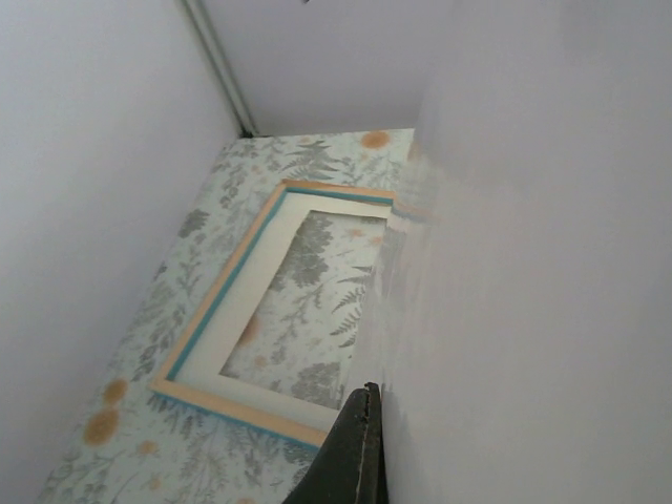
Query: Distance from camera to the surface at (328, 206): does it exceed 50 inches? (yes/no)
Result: no
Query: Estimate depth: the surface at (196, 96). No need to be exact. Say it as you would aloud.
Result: twenty-nine inches
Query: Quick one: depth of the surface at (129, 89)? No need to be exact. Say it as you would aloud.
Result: twenty-three inches
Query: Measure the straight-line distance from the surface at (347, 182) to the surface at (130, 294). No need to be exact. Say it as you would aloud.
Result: thirteen inches
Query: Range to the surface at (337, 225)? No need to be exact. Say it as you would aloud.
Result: twenty-five inches
